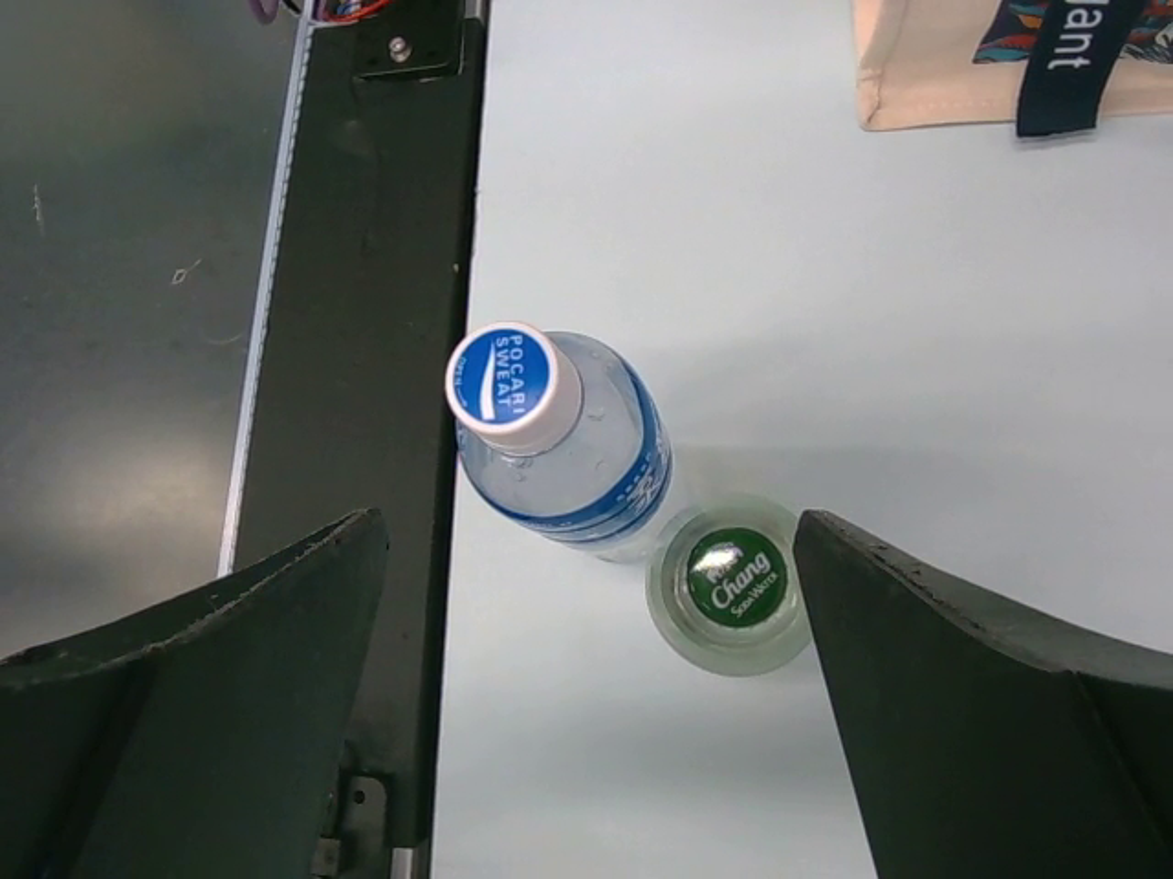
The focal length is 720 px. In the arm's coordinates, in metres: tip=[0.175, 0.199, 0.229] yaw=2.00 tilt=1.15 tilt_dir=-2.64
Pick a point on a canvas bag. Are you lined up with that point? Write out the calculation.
Canvas bag: at (942, 63)
Spot straight below the gripper: (637, 566)
Offset right in the image ≈ 0.157 m
Offset up in the image ≈ 0.262 m
Image right, in the arm's axes = (cos(yaw), sin(yaw)) = (cos(2.00), sin(2.00)) = (-0.416, 0.909)
Image up, in the arm's axes = (-sin(yaw), cos(yaw)) = (-0.909, -0.416)
Move = offset right × image right + offset up × image up = 0.157 × (-0.416, 0.909) + 0.262 × (-0.909, -0.416) = (-0.303, 0.034) m
Target = tip + move = (0.175, 0.199) + (-0.303, 0.034) = (-0.128, 0.233) m
Distance to move = √((-0.303)² + 0.034²) = 0.305 m
Lined up (within 0.02 m)? 0.305 ≥ 0.02, so no
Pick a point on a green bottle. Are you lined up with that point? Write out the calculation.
Green bottle: at (726, 608)
Spot straight below the gripper: (637, 566)
Offset right in the image ≈ 0.029 m
Offset up in the image ≈ -0.016 m
Image right, in the arm's axes = (cos(yaw), sin(yaw)) = (cos(2.00), sin(2.00)) = (-0.416, 0.909)
Image up, in the arm's axes = (-sin(yaw), cos(yaw)) = (-0.909, -0.416)
Move = offset right × image right + offset up × image up = 0.029 × (-0.416, 0.909) + (-0.016) × (-0.909, -0.416) = (0.002, 0.033) m
Target = tip + move = (0.175, 0.199) + (0.002, 0.033) = (0.177, 0.232) m
Distance to move = √(0.002² + 0.033²) = 0.033 m
Lined up (within 0.02 m)? 0.033 ≥ 0.02, so no
